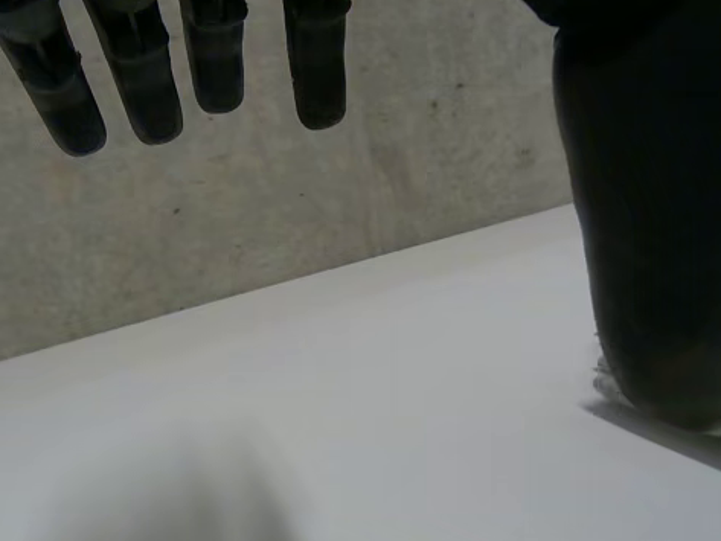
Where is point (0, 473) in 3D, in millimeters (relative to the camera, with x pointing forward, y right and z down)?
(348, -221, 124)

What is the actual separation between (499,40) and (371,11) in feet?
0.534

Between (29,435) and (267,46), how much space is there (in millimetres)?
423

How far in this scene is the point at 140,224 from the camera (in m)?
0.581

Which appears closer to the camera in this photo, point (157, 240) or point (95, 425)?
point (95, 425)

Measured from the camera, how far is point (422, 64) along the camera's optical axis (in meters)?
0.677

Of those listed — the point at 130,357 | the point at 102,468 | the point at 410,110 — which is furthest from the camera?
the point at 410,110

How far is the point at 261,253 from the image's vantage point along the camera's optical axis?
0.632 meters

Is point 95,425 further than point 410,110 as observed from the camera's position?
No

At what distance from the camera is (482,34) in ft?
2.300

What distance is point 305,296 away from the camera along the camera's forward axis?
582mm

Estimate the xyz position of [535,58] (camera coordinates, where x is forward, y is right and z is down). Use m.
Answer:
(0.733, 0.208, -0.252)

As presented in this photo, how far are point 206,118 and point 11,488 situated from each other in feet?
1.263

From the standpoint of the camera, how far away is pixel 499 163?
73.2cm

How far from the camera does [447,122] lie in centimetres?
69.8

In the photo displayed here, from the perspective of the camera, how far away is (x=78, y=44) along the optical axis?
1.780ft

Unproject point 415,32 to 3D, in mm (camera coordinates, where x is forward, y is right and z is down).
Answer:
(669, 59, -259)

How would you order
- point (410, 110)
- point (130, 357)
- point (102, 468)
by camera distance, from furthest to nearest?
point (410, 110), point (130, 357), point (102, 468)

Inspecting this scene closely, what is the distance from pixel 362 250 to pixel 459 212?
13.2 centimetres

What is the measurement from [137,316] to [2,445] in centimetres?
22.2

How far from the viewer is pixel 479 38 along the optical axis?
700 mm

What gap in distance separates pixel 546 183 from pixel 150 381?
0.540m
